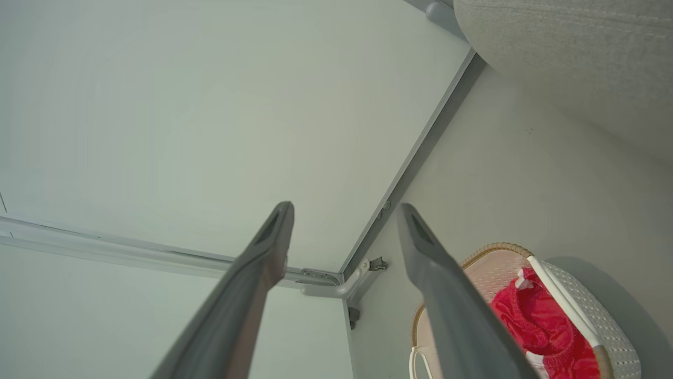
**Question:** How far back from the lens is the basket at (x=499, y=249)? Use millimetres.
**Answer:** 375 millimetres

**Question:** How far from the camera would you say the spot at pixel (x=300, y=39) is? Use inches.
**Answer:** 24.0 inches

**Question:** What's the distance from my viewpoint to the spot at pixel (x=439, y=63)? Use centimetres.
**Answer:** 67.2 centimetres

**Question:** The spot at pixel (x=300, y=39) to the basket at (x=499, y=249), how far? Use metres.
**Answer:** 0.600 metres

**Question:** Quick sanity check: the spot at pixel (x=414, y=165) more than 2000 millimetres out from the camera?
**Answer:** No

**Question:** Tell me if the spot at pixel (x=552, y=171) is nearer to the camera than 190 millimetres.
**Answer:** No

